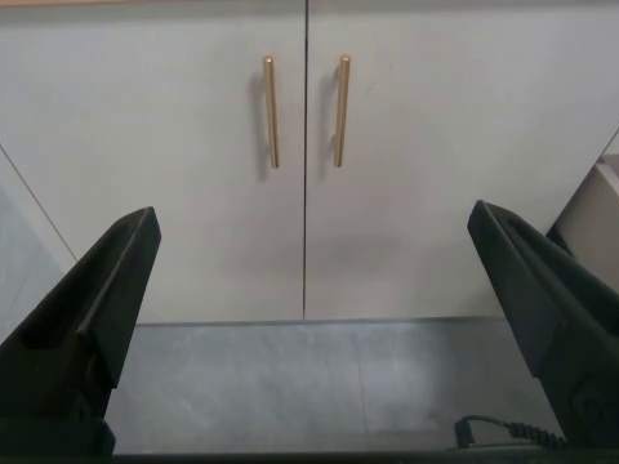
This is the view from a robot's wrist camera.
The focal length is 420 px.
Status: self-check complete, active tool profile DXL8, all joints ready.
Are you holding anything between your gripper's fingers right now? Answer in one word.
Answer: No
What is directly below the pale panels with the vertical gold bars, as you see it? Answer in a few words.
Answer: A grey floor
how far away is the spot at (503, 411) from the camera in this shot
Answer: 872 millimetres
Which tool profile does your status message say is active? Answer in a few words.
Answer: DXL8
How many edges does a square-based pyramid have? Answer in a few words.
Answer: Eight edges
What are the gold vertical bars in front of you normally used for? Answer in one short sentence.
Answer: They are handles for pulling the doors open.
